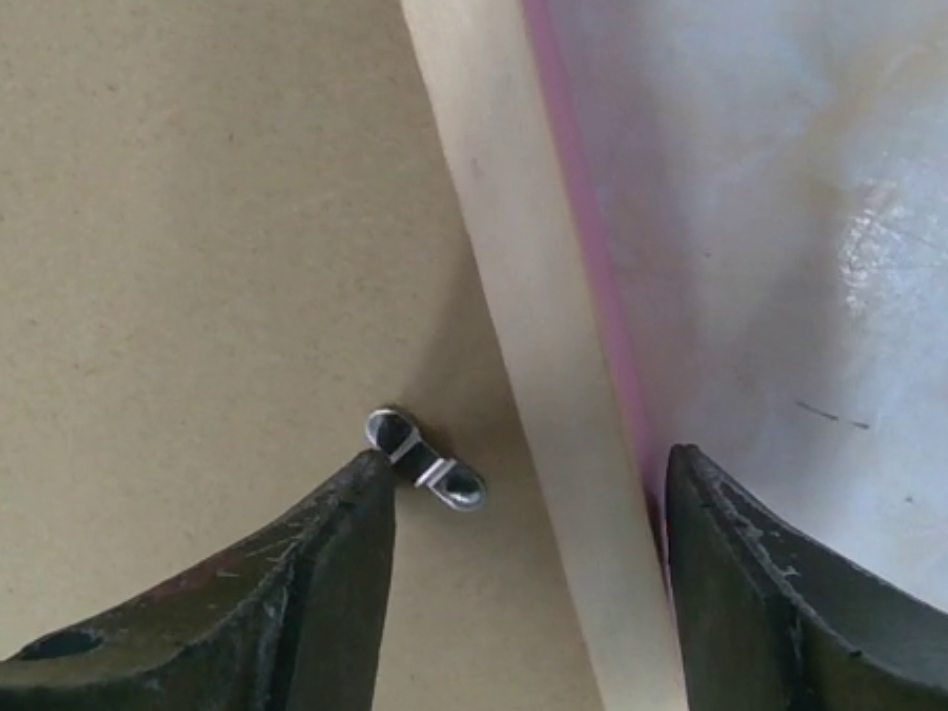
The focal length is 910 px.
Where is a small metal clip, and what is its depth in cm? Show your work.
Pixel: (425, 470)
Edges: (370, 416), (478, 506)
Size in the image = √((478 - 370)² + (506 - 416)²) = 141 px
True size ≈ 2.4 cm
Distance = focal length × true size / size in the image = 910 × 2.4 / 141 = 15.5 cm
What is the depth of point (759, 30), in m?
0.127
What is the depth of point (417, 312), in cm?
14.8
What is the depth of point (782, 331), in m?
0.142
